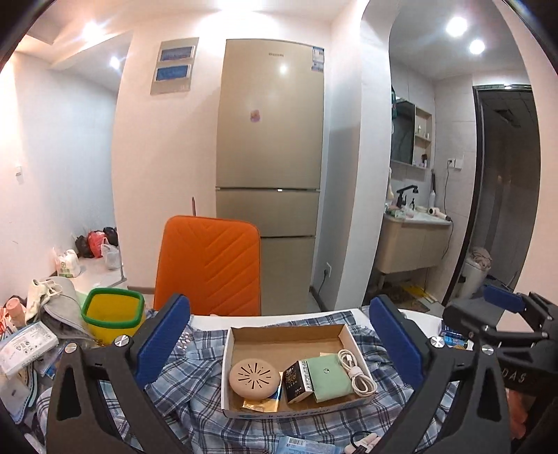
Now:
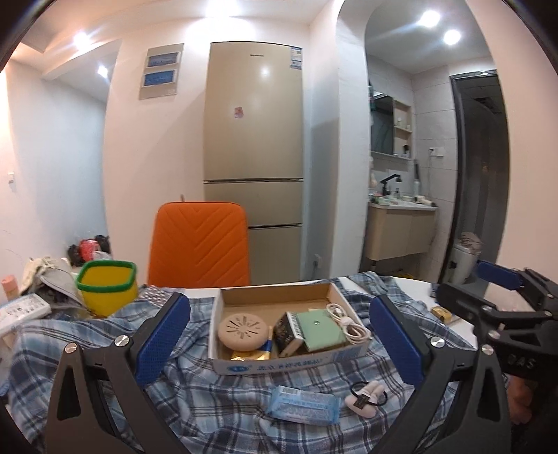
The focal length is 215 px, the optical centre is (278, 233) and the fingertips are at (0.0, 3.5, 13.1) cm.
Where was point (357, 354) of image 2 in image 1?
[362, 403]
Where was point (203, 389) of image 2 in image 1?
[216, 435]
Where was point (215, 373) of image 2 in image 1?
[225, 417]
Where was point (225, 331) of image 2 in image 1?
[236, 379]
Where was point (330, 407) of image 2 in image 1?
out of view
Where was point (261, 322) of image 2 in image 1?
[272, 370]
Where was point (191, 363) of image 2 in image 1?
[203, 404]
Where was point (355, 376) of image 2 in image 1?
[357, 425]
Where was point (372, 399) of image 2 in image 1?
[369, 450]
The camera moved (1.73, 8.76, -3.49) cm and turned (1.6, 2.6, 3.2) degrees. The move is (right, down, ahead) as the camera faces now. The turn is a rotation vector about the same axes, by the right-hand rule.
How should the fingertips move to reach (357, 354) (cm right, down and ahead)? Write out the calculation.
Same point in image 1: (362, 403)
Lens distortion: too large to triangulate
Depth ~ 28.0 cm
Right of the camera ~ 12.5 cm
Down from the camera ~ 19.0 cm
Offset = (right, down, depth) - fingertips = (12.5, 19.0, 28.0) - (0.0, 3.5, 13.1) = (12.5, 15.5, 14.9) cm
Is that point where the fingertips would close? no
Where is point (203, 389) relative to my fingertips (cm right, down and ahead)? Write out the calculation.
Same point in image 1: (216, 435)
Lens distortion: too large to triangulate
Depth ~ 20.7 cm
Right of the camera ~ -9.4 cm
Down from the camera ~ 19.8 cm
Offset = (right, down, depth) - fingertips = (-9.4, 19.8, 20.7) - (0.0, 3.5, 13.1) = (-9.4, 16.3, 7.6) cm
Is that point where the fingertips would close? no
